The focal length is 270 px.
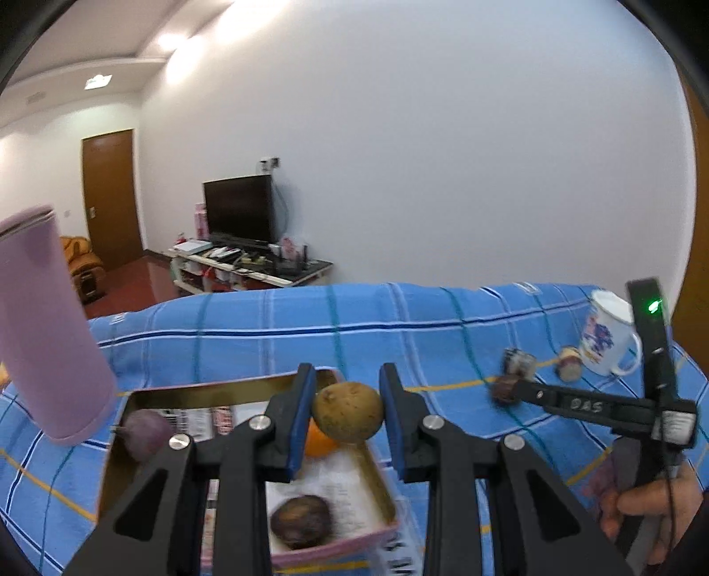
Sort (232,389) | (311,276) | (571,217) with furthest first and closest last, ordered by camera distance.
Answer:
(311,276) → (571,217) → (232,389)

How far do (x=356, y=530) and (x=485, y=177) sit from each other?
1266mm

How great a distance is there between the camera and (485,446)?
0.067 m

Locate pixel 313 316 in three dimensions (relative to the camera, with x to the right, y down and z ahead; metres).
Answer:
(-0.037, 0.015, 0.301)

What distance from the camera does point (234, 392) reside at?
213mm

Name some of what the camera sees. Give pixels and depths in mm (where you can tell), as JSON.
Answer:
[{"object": "dark passion fruit", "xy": [301, 521], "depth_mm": 120}, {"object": "brown-green kiwi-like fruit", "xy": [348, 412], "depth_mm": 94}, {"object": "pink box", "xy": [337, 550]}, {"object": "purple fruit", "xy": [144, 432], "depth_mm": 143}, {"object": "tall pink tumbler", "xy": [44, 324]}]

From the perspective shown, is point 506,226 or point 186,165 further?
point 186,165

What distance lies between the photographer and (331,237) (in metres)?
1.535

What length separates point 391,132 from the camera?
1.120 meters

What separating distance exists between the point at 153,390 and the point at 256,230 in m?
1.624

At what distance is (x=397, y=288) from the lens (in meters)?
0.330

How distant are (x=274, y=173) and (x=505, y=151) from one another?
1.348 metres

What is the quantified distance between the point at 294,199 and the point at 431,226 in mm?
844

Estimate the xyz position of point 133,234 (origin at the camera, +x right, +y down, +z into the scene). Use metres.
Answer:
(-3.166, -1.022, 2.983)

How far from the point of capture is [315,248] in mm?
1623

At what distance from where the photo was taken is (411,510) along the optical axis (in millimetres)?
148

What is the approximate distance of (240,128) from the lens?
5.111 ft
